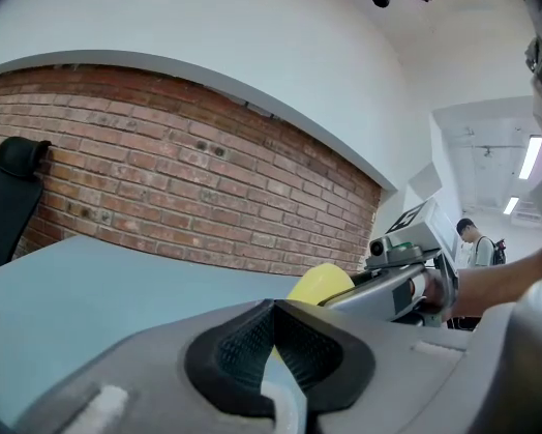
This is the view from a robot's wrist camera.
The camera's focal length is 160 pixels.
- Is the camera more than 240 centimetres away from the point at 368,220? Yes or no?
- no
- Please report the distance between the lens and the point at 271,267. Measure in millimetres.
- 694 millimetres
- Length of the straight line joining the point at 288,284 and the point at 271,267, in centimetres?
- 10.9 centimetres
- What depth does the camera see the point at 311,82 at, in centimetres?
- 53.4 centimetres
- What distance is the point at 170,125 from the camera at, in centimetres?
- 47.3 centimetres
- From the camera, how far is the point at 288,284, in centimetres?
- 63.3 centimetres
